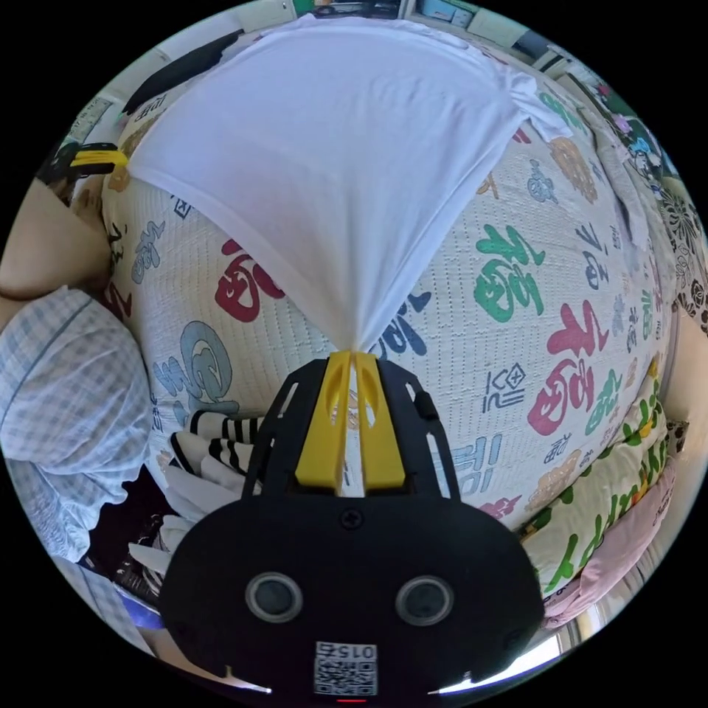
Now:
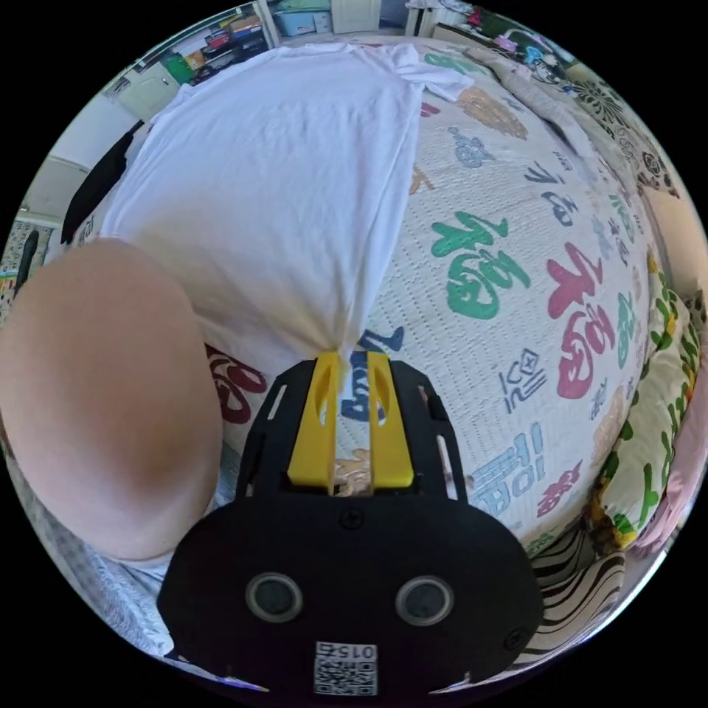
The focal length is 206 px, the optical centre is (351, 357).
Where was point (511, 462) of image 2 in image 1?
[466, 460]
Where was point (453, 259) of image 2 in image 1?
[490, 260]
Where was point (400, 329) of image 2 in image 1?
[428, 294]
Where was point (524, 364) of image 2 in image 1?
[511, 376]
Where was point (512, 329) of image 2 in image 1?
[514, 341]
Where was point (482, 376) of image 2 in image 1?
[475, 367]
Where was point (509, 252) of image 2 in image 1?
[535, 278]
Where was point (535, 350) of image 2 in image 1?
[524, 370]
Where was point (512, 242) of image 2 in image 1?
[542, 272]
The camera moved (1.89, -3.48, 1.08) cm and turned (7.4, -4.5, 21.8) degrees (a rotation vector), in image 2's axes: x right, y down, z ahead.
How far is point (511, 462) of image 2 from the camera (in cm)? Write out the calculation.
Same point in image 1: (466, 460)
Lens distortion: too large to triangulate
Depth by eye ≈ 18.9 cm
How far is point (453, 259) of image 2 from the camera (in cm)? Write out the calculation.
Same point in image 1: (490, 260)
Lens distortion: too large to triangulate
Depth by eye ≈ 15.6 cm
